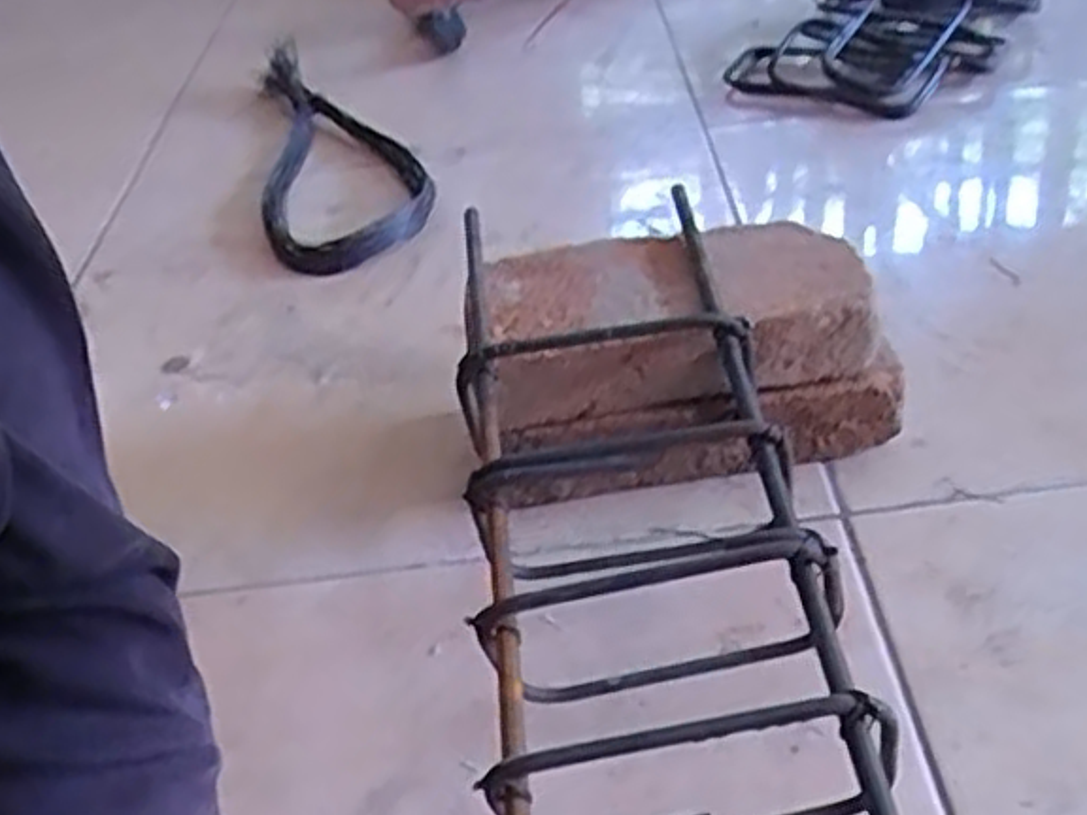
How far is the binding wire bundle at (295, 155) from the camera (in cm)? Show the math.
Edges: (289, 41), (289, 269)
Physical size ≈ 18.7 cm
Size in pixels = 269 − 41 = 228 px
Focal length ≈ 1110 px
Depth = focal length × physical size ÷ size in pixels = 1110 × 18.7 ÷ 228 = 91.0 cm
